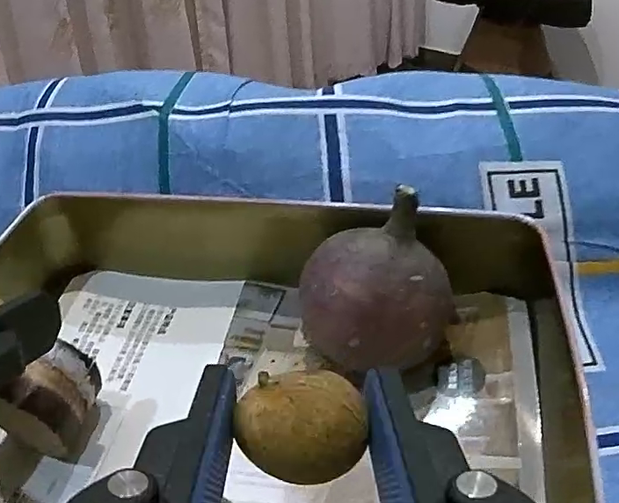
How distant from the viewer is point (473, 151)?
21.6cm

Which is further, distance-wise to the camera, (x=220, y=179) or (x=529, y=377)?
(x=220, y=179)

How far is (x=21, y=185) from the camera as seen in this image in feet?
0.809

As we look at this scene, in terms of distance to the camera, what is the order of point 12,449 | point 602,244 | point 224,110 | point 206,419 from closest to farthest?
1. point 206,419
2. point 12,449
3. point 602,244
4. point 224,110

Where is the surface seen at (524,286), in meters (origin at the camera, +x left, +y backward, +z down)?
(-0.081, -0.191, 0.013)

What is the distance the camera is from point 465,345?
190 millimetres

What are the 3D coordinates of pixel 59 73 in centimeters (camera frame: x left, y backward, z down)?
(57.0, -109.4, -40.6)

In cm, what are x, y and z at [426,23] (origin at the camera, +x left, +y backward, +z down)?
(-54.6, -231.1, -105.5)

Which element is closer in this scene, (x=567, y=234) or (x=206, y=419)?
(x=206, y=419)

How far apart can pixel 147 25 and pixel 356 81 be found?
3.764 feet

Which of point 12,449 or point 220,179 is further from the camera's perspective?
point 220,179

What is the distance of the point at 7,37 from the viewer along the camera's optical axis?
3.244ft

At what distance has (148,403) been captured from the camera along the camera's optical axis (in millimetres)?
180

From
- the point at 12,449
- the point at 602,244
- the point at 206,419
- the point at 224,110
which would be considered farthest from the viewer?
the point at 224,110

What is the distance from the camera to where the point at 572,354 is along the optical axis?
0.130m

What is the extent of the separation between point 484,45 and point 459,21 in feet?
1.903

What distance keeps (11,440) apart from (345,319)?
0.418 feet

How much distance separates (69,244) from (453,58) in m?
2.393

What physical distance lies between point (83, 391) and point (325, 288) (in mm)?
85

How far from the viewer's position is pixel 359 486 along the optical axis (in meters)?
0.153

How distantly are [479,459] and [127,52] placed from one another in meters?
1.323

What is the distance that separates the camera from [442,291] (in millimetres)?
168

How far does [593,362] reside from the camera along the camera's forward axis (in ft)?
0.595
